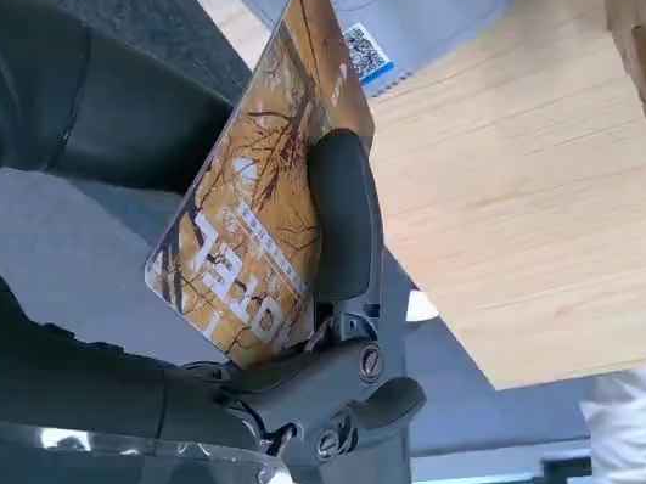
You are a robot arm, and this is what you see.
Input: Which is nearer to the camera, would you say: the spot at pixel (423,210) or the spot at pixel (641,454)?
Output: Looks like the spot at pixel (423,210).
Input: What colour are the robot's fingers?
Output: Dark grey or black
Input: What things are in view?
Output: Robot gripper, printed card or packet, light wood surface, QR code, grey floor
Input: Say how much deeper the spot at pixel (395,173) sits than the sensor at (399,3). Roughly is fine.
Output: 0.11 meters.
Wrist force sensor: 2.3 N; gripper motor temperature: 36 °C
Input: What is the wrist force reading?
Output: 2.3 N
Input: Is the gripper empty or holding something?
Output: The gripper is holding a flat, printed item.
Input: Estimate the true distance between the spot at pixel (439,352) and the sensor at (399,3). Roughly is fine.
Output: I'd say 2.17 meters.
